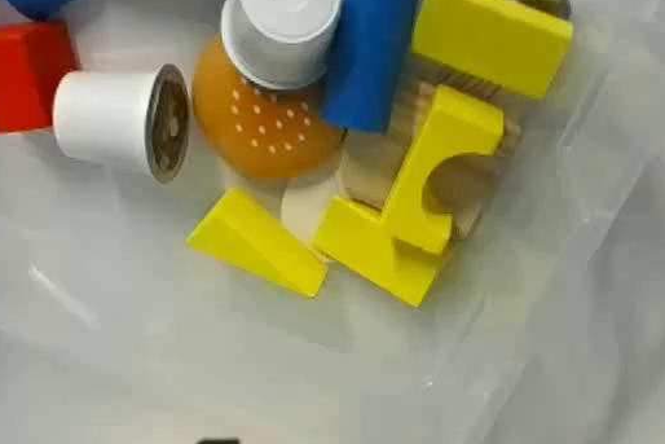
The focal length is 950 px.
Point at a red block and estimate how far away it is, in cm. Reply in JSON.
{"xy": [22, 53], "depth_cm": 40.1}
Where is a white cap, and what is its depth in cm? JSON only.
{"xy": [281, 12], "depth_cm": 35.1}
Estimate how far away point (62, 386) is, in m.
0.534
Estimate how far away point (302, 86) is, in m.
0.392
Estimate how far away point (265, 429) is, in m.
0.531
